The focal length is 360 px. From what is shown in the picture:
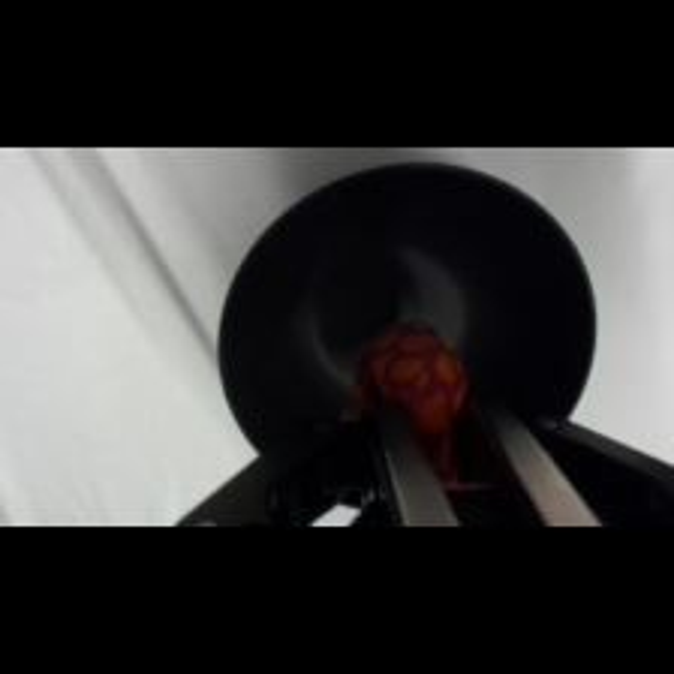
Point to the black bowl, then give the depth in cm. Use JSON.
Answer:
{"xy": [332, 287], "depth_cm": 21.7}

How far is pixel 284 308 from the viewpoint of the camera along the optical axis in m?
0.21

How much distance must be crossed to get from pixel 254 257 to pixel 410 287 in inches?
4.09

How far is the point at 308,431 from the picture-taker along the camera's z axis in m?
0.10

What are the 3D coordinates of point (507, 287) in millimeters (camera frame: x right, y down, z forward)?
(92, -30, 199)

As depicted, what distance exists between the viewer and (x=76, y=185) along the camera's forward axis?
199 mm

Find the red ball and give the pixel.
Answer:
(407, 371)

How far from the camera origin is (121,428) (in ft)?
0.82

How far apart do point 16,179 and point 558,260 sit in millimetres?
280

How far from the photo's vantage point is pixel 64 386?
0.783 ft

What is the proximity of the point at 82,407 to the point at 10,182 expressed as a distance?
14.0 centimetres

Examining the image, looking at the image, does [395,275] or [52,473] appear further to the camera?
[52,473]

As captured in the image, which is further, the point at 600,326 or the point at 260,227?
the point at 600,326

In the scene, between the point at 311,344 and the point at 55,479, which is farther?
the point at 55,479

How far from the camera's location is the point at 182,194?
7.93 inches

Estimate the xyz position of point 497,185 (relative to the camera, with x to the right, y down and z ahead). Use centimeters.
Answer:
(6.4, -6.3, 14.5)

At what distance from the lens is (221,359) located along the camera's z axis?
0.16 m

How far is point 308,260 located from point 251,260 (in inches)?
2.16

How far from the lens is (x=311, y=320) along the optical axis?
0.729 ft
